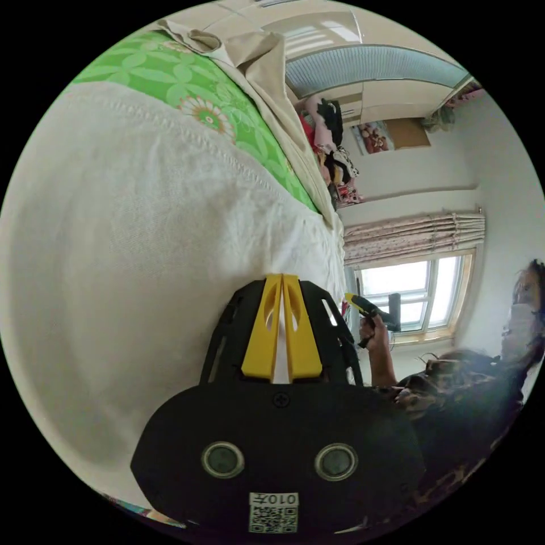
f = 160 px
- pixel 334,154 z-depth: 4.6 feet
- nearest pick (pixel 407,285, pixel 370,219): Pixel 370,219
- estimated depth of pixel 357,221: 6.7 feet
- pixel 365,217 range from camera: 6.4 feet
